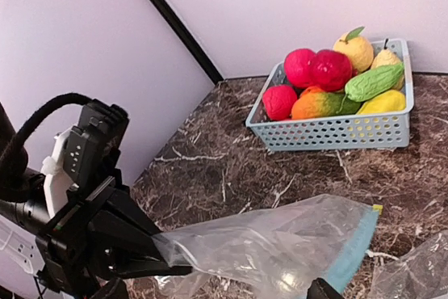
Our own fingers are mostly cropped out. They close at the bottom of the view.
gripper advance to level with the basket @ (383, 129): 0.278m.
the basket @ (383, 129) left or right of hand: Right.
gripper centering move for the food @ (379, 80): 0.252m to the right, 0.031m up.
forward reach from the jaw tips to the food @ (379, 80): 0.322m.
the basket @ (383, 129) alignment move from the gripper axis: 0.244m to the right, 0.035m down.
